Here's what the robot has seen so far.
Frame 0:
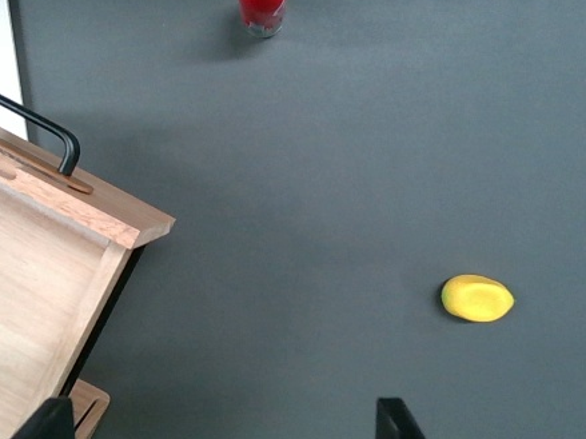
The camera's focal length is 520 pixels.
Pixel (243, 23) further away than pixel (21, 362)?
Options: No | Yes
Yes

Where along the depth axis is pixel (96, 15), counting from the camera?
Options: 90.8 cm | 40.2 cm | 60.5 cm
60.5 cm

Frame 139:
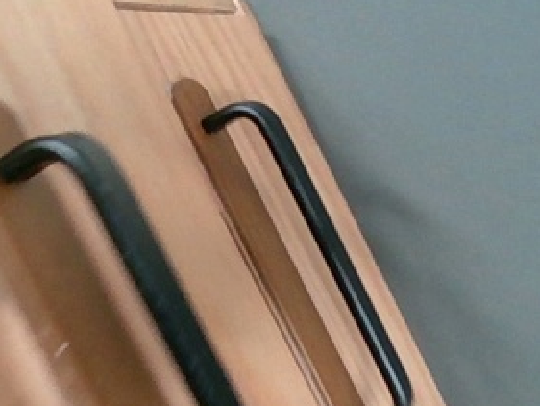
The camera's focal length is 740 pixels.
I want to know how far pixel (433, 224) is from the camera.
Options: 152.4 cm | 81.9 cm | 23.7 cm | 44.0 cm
44.0 cm

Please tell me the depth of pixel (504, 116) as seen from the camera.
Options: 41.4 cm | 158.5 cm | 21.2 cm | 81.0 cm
41.4 cm

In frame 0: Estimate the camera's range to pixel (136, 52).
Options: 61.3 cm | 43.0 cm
61.3 cm

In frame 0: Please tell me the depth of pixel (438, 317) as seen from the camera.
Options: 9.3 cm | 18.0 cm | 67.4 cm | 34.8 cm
67.4 cm

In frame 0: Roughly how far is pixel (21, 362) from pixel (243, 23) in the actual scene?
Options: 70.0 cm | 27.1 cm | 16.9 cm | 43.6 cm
43.6 cm

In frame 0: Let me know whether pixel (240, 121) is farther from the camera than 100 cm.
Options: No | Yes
No

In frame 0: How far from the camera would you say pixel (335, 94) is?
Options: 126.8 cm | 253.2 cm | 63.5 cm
63.5 cm

